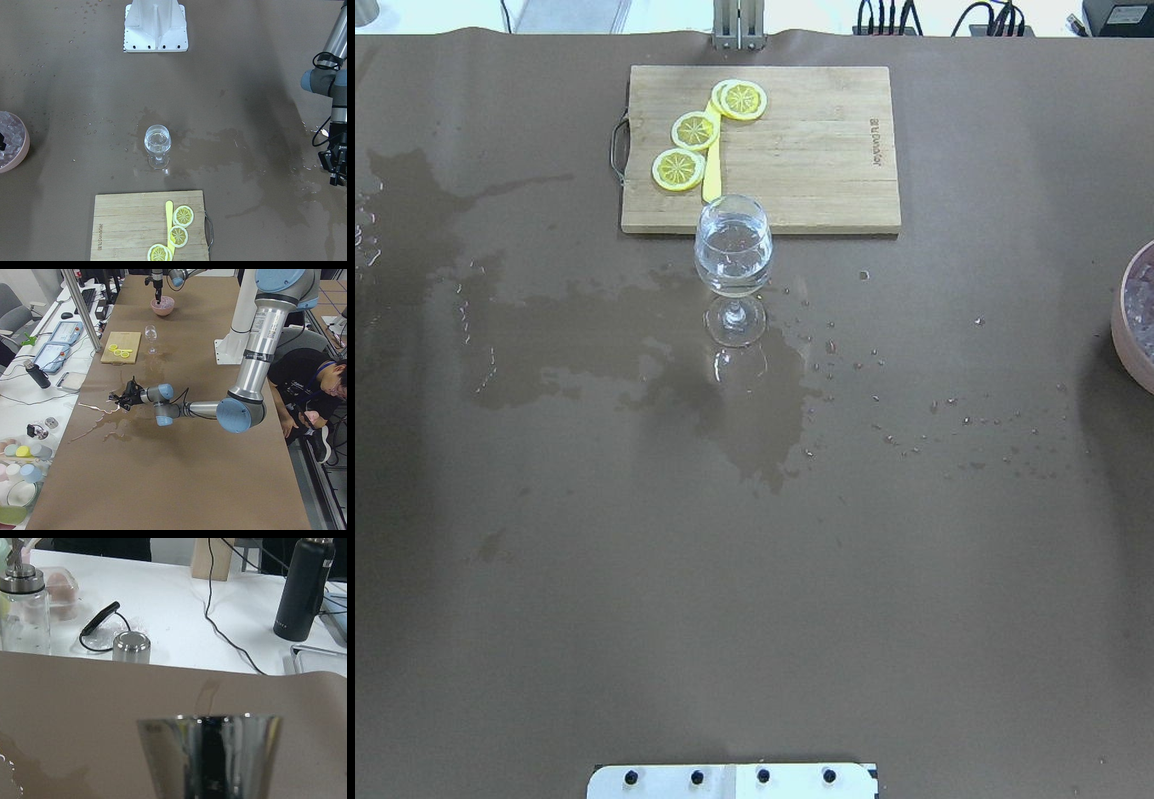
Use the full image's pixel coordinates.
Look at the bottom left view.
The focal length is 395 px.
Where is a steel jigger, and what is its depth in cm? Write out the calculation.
Location: (208, 779)
Edges: (153, 784), (269, 784)
Size in the image = 269 − 153 = 116 px
True size ≈ 3.8 cm
Depth = focal length × true size / size in the image = 395 × 3.8 / 116 = 12.9 cm
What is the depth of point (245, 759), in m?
0.121
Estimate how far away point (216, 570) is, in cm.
101.1
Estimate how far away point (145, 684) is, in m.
0.410
